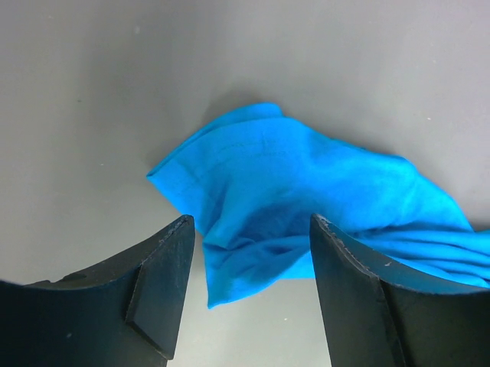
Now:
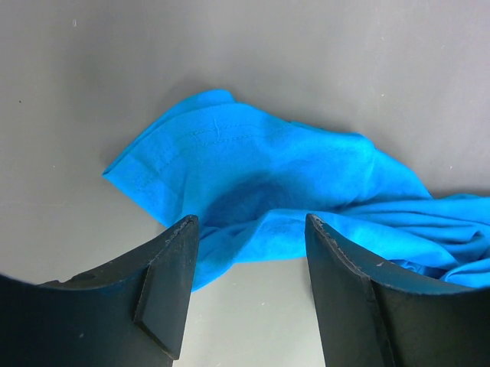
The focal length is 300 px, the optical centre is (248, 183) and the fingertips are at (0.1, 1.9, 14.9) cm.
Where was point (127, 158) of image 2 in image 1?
[171, 162]
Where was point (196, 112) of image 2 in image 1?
[244, 123]
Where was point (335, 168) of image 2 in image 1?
[375, 190]
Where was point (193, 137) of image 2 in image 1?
[240, 148]
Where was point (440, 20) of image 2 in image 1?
out of view
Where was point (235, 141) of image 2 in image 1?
[280, 155]
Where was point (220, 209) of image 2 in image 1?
[255, 220]
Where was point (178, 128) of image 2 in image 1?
[225, 138]
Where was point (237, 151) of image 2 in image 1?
[281, 165]
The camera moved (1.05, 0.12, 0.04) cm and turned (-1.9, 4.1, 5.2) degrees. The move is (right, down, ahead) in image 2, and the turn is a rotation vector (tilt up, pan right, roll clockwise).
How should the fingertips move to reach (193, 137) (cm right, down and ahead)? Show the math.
Match in image 1: (240, 148)
Lens distortion: small
Corrected for the turn = (240, 148) rotated by (1.9, -4.1, -5.2) degrees = (215, 140)
Parallax in x = 215 - 193 = 22 px
Pixels from centre = 215 - 248 = -33 px
Depth = (focal length · move right - pixels from centre · move ahead) / parallax = (300 · 1.05 - (-33) · 0.04) / 22 = (315 - (-1.32)) / 22 = 316.32 / 22 = 14.4 cm
Right of the camera = (x - centre x) · depth / focal length = (193 - 248) · 14.4 / 300 = -2.6 cm
Down from the camera = (y - centre y) · depth / focal length = (137 - 183) · 14.4 / 300 = -2.2 cm
From the fingertips = (right, down, depth) - fingertips = (-2.6, -2.2, 14.4) - (0.1, 1.9, 14.9) = (-2.7, -4.1, -0.5) cm
Is that point where the fingertips would close? no
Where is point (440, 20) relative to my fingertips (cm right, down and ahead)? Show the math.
Match in image 1: out of view, so can't triangulate
Estimated depth ≈ 21.1 cm
Right of the camera ≈ 13.7 cm
Down from the camera ≈ -11.7 cm
From the fingertips = (right, down, depth) - fingertips = (13.7, -11.7, 21.1) - (0.1, 1.9, 14.9) = (13.6, -13.6, 6.2) cm
Is that point where the fingertips would close? no
